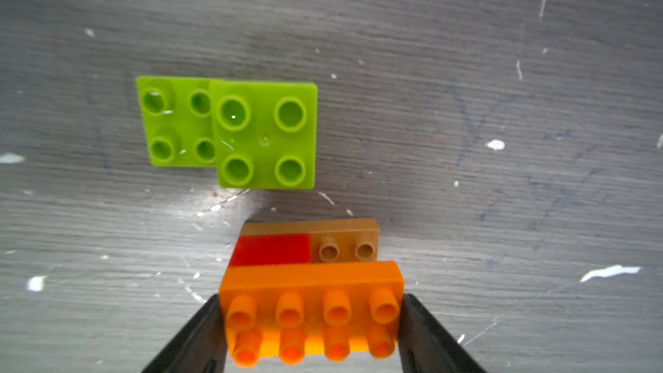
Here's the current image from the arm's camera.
jaw alignment to the lime green brick seen at 263,115 = Left 17 millimeters and up 68 millimeters
L/R offset to the orange brick seen at 309,308 = Left 4 millimeters
the orange brick seen at 309,308 range from camera = 81 millimeters
